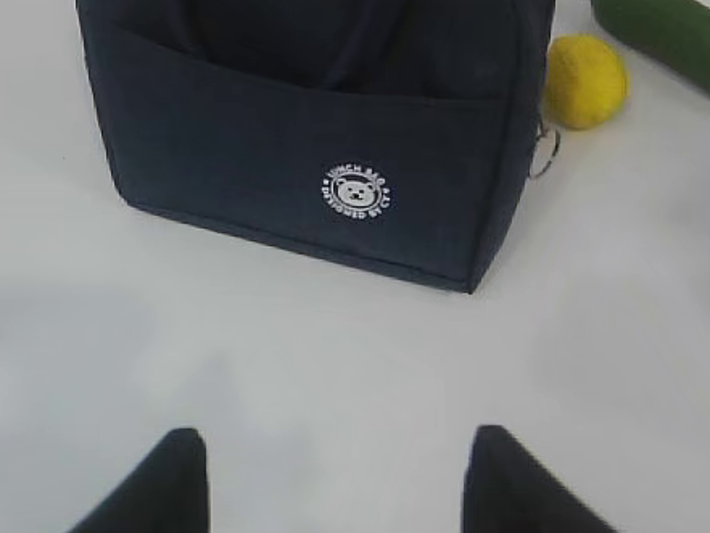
If I'm looking through this camera, how far away is point (553, 194)? Round it.
48 cm
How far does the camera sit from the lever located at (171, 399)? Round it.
I can't answer that: there isn't a lever in the photo.
For this image, is the lemon less than 80 cm away from the camera?
yes
What's the depth of point (363, 115) in this frame? Round it.
35 cm
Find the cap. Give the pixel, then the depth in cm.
I can't spot any cap.
Give the pixel coordinates of the lunch bag.
(313, 76)
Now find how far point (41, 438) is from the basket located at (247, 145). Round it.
I can't see the basket here.
